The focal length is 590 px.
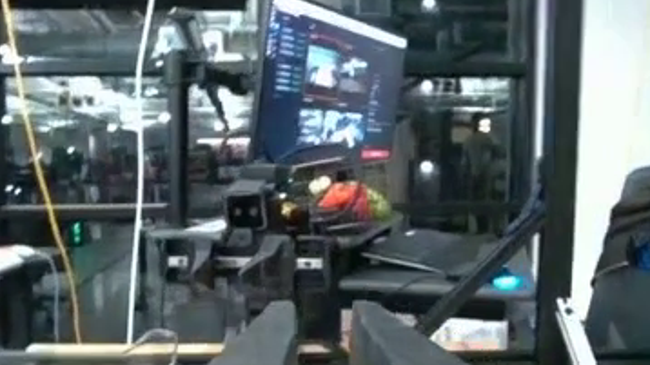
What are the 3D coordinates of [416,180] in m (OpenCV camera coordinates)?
(0.537, -0.006, 3.586)

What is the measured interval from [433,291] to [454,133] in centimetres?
262.9

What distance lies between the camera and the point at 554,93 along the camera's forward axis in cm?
74.9

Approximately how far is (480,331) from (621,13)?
2.233 m

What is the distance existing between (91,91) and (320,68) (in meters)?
2.246

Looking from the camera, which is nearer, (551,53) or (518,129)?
(551,53)

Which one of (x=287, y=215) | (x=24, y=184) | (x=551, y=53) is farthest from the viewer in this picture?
(x=24, y=184)

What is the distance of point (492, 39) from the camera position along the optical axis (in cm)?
349.2

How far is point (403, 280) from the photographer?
1.106m

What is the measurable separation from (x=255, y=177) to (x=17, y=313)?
5.667ft

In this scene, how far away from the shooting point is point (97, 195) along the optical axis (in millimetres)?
3205

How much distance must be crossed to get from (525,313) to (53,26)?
117.14 inches

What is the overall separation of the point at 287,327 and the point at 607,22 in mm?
2991

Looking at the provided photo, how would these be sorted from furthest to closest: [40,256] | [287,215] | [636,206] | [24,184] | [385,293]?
1. [24,184]
2. [40,256]
3. [636,206]
4. [385,293]
5. [287,215]

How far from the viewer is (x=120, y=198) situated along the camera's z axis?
3227 millimetres

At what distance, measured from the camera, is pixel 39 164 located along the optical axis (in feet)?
10.241

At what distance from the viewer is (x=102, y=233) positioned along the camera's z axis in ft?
10.409

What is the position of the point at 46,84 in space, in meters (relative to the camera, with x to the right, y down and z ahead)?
(-1.531, -0.539, 3.128)

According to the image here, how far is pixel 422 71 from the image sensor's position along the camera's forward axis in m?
3.477

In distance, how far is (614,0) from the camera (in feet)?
8.901

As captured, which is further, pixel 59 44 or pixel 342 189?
pixel 59 44

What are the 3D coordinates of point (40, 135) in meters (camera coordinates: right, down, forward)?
(-1.575, -0.263, 3.141)

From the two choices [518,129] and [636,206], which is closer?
[636,206]
